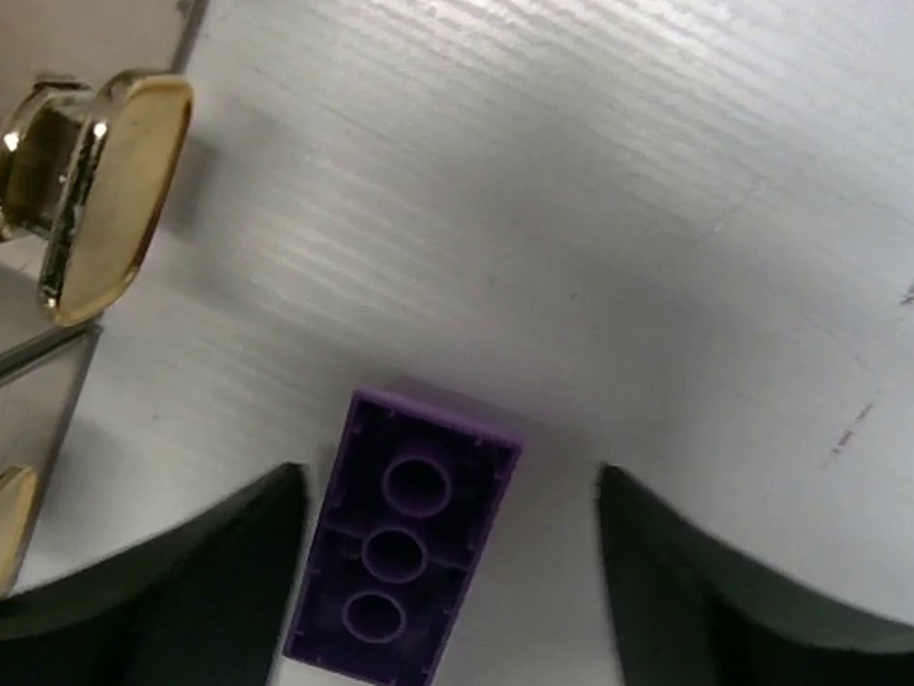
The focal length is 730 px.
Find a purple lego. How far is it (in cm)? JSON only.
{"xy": [420, 474], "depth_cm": 14.0}
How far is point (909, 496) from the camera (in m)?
0.15
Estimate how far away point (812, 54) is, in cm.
12.4
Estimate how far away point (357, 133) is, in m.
0.13
